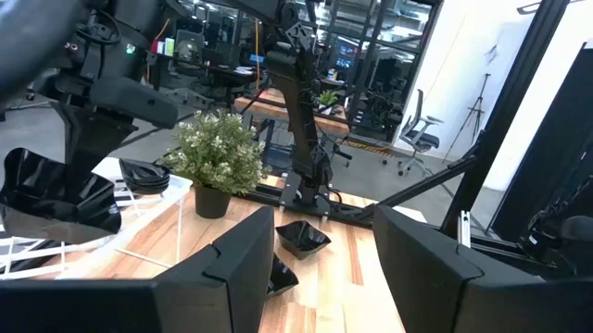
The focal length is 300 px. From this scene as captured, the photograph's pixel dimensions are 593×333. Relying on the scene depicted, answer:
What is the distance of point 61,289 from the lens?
0.035m

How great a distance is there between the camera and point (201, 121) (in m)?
0.553

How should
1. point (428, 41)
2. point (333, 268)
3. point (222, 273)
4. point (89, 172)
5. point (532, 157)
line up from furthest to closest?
point (428, 41) → point (532, 157) → point (333, 268) → point (89, 172) → point (222, 273)

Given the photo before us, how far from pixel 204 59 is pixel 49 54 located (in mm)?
3722

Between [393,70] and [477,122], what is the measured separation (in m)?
1.252

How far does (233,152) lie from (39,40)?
0.327 meters

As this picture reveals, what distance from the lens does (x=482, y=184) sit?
0.662 metres

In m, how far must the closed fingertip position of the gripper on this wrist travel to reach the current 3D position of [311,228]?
0.515

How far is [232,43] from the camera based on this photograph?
3.618m

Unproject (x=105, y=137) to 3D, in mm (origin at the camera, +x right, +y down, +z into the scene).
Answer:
(-190, -32, 293)

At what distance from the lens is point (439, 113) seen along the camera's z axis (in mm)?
3845

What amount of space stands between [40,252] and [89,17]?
1.126 ft

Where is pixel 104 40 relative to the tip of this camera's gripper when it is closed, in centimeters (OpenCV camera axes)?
(-19.1, -14.0, 16.8)

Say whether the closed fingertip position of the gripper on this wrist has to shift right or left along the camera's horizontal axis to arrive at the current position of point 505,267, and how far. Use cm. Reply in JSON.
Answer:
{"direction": "right", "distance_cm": 3.4}

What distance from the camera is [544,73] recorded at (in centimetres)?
273.9

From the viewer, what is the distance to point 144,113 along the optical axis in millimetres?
265

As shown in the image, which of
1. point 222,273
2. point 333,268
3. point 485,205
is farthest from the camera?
point 485,205

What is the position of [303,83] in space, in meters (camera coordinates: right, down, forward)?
(0.009, -0.156, 0.543)

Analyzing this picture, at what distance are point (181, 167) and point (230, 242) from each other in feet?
1.671

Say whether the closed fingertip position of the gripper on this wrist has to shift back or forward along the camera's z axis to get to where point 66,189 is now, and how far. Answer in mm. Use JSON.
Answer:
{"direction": "forward", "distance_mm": 172}

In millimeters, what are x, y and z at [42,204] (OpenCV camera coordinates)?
(-228, 31, 264)

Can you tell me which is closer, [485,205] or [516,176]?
[516,176]

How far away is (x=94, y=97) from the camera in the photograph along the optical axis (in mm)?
254

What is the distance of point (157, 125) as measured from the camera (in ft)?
0.910

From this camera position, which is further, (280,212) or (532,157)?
(532,157)

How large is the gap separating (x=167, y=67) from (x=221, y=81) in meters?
0.806

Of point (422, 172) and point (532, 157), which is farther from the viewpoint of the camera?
point (422, 172)
